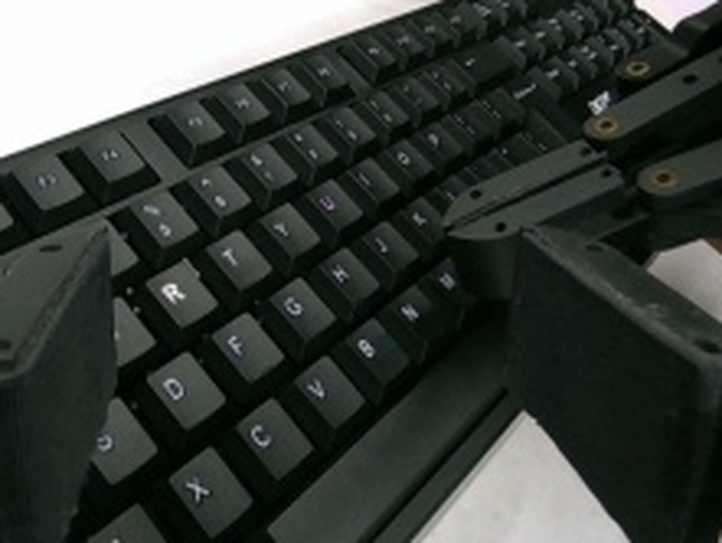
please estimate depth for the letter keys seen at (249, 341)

About 6.4 inches

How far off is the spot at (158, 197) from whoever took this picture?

About 6.8 inches

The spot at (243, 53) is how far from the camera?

About 10.1 inches

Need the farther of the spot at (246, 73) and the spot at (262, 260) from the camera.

The spot at (246, 73)

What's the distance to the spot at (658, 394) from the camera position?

About 2.6 inches

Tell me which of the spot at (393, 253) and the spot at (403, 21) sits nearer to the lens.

The spot at (393, 253)

